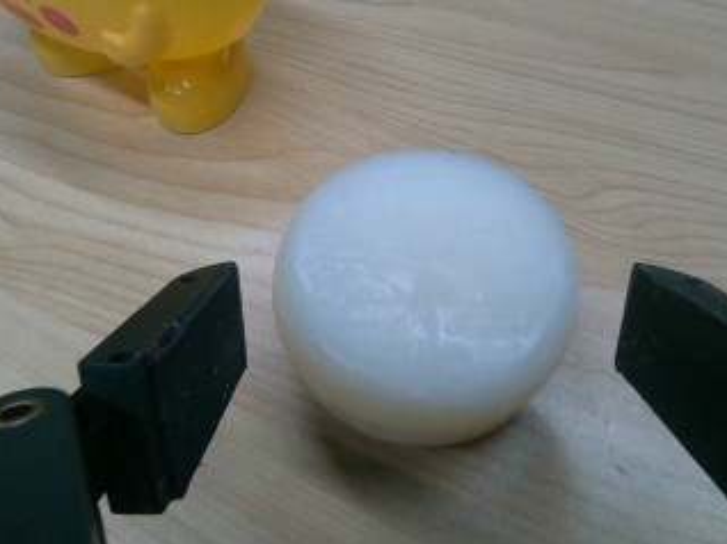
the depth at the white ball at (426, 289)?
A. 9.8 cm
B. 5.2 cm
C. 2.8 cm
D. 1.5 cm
A
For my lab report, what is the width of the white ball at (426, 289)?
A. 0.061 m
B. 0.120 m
A
